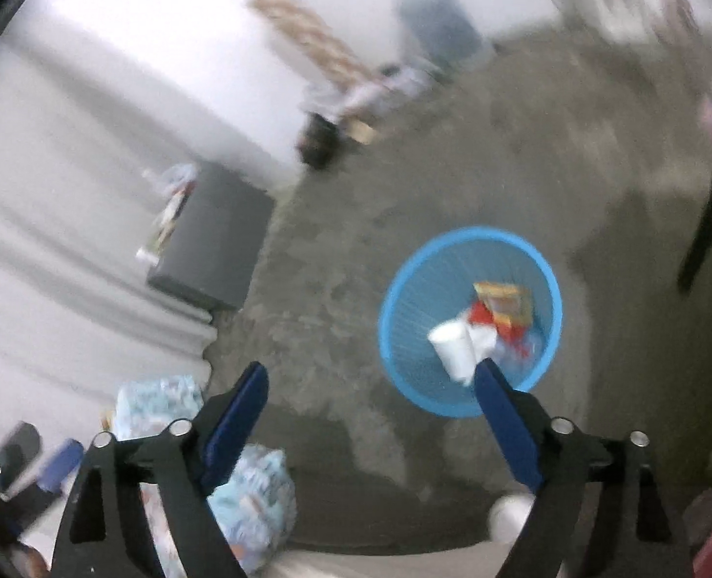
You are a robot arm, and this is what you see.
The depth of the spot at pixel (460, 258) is 406 millimeters.
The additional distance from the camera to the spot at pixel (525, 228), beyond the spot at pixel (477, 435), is 71 millimeters.
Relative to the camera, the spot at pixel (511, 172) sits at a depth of 609 millimeters.
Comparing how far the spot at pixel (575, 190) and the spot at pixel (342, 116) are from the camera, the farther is the spot at pixel (342, 116).
